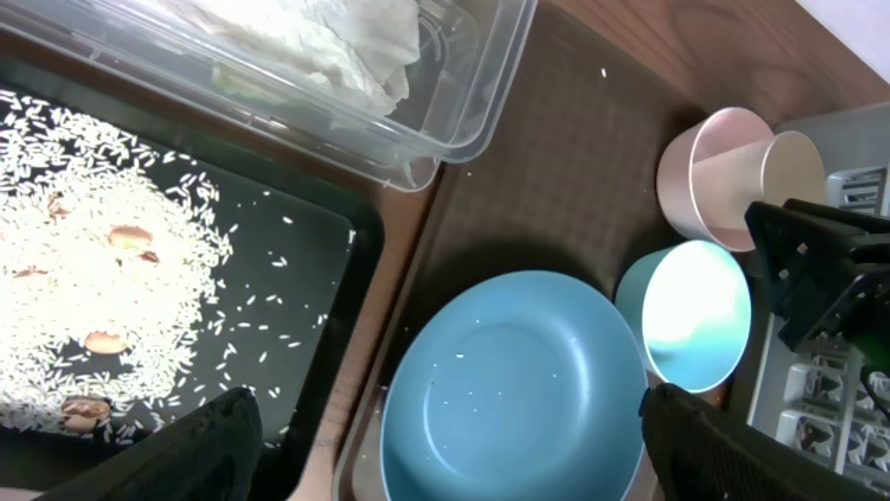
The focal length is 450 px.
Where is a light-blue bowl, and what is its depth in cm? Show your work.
Position in the image: (684, 297)
Endpoints: (660, 252), (724, 379)
Span in pixels = √((724 - 660)² + (379 - 252)²) = 142 px
True span ≈ 11.6 cm
Depth = focal length × true span / span in pixels = 450 × 11.6 / 142 = 36.8 cm
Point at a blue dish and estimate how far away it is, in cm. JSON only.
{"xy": [511, 419], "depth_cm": 33.5}
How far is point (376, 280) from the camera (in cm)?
30.4
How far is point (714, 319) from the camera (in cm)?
38.8
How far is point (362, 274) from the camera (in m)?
0.294
